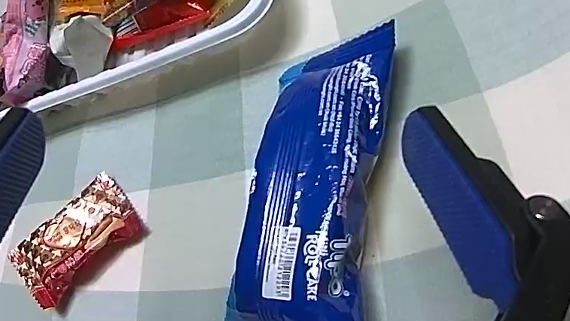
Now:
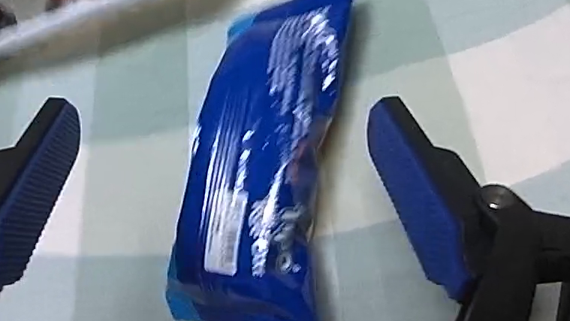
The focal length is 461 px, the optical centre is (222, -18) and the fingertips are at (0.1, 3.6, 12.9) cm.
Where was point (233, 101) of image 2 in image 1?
[287, 144]
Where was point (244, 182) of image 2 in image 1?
[298, 217]
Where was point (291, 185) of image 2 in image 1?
[342, 218]
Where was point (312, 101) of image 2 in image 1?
[359, 140]
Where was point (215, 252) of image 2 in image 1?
[271, 282]
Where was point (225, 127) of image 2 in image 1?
[280, 168]
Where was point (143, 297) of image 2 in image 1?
out of view
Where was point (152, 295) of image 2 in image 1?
out of view
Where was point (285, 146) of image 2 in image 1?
[335, 182]
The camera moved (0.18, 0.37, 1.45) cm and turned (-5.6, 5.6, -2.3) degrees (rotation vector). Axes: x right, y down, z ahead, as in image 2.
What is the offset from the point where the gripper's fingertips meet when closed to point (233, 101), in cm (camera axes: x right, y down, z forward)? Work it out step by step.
In image 1: (287, 144)
Lens distortion: small
With the camera's turn undone = (287, 144) rotated by (5.6, -5.6, 2.3) degrees = (235, 95)
Shift in y = 95 - 101 = -6 px, too small to triangulate
Depth ≈ 14.7 cm
Right of the camera = (x - centre x) · depth / focal length = (233 - 222) · 14.7 / 461 = 0.4 cm
Down from the camera = (y - centre y) · depth / focal length = (101 - (-18)) · 14.7 / 461 = 3.8 cm
Offset = (right, down, depth) - fingertips = (0.4, 3.8, 14.7) - (0.1, 3.6, 12.9) = (0.3, 0.2, 1.8) cm
Between the fingers? no
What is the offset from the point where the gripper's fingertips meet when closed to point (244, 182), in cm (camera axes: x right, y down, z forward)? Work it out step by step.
In image 1: (298, 217)
Lens distortion: too large to triangulate
Depth ≈ 12.5 cm
Right of the camera ≈ 0.7 cm
Down from the camera ≈ 5.8 cm
Offset = (right, down, depth) - fingertips = (0.7, 5.8, 12.5) - (0.1, 3.6, 12.9) = (0.6, 2.2, -0.4) cm
Between the fingers? no
